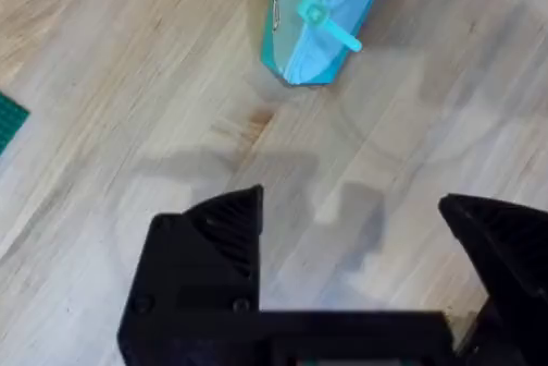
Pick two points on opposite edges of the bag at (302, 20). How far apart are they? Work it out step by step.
Real size ≈ 8.5 cm
Edges: (269, 13), (355, 33)
Size in pixels = √((355 - 269)² + (33 - 13)²) = 88 px
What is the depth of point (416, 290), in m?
0.399
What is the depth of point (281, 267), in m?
0.390
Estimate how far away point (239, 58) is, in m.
0.400
